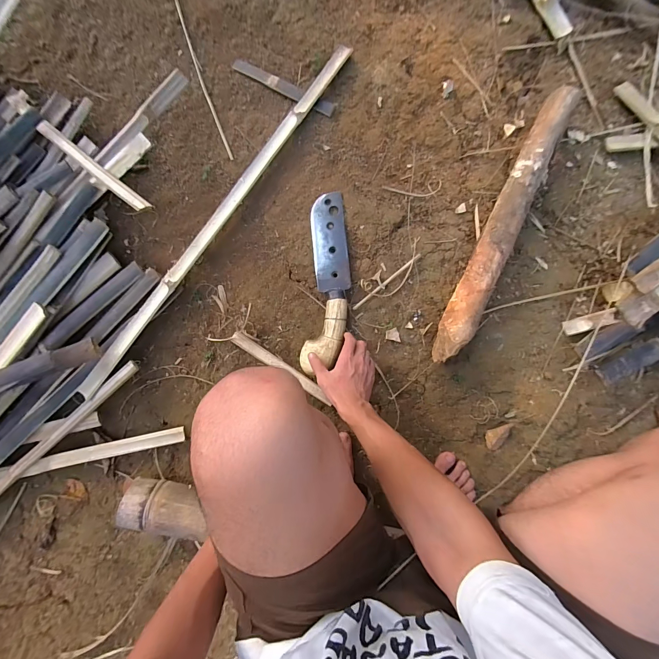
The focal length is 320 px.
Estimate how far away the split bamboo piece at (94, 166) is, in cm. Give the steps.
Opposite edges: (38, 125), (144, 209)
Physical size across the line of sight ≈ 25.4 cm
Apparent size = sqrt((144 - 38)^2 + (209 - 125)^2) = 135 px
Depth = focal length * physical size / apparent size = 320 * 25.4 / 135 = 60.2 cm
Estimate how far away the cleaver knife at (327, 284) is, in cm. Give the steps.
Opposite edges: (326, 192), (313, 376)
Physical size across the line of sight ≈ 37.9 cm
Apparent size = sqrt((326 - 313)^2 + (376 - 192)^2) = 184 px
Depth = focal length * physical size / apparent size = 320 * 37.9 / 184 = 65.9 cm
